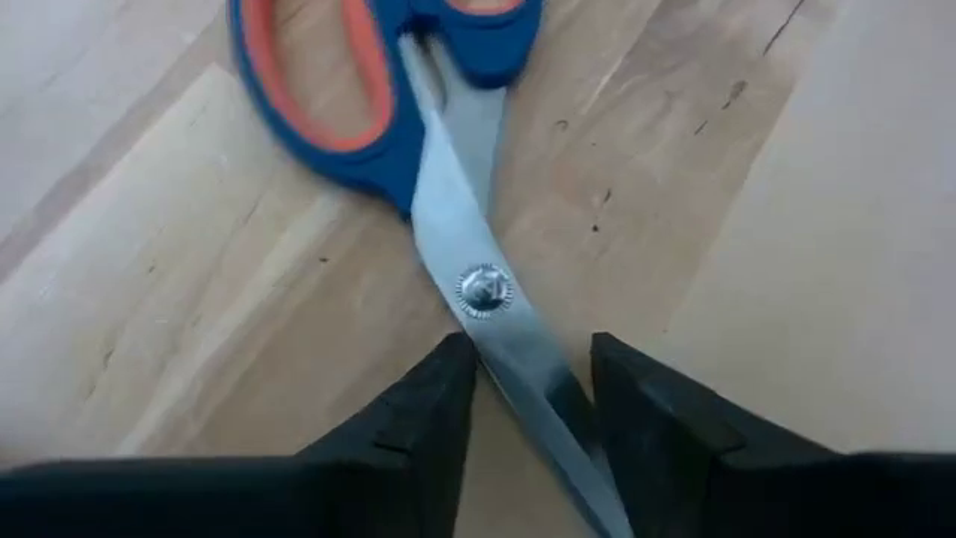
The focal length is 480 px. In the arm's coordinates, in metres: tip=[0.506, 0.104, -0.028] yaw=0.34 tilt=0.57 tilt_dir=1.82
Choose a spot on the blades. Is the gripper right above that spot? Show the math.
Blades: at (514, 351)
Where the gripper would land: (526, 352)
Error right in the image ≈ -0.003 m
Error up in the image ≈ 0.000 m
Image right, in the arm's axes = (cos(yaw), sin(yaw)) = (cos(0.34), sin(0.34)) = (0.943, 0.333)
Image up, in the arm's axes = (-sin(yaw), cos(yaw)) = (-0.333, 0.943)
Move = error right × image right + error up × image up = -0.003 × (0.943, 0.333) + 0.000 × (-0.333, 0.943) = (-0.003, -0.001) m
Target = tip + move = (0.506, 0.104) + (-0.003, -0.001) = (0.503, 0.103) m
Length of the move = √((-0.003)² + (-0.001)²) = 0.003 m
Lined up (within 0.02 m)? 0.003 < 0.02, so yes
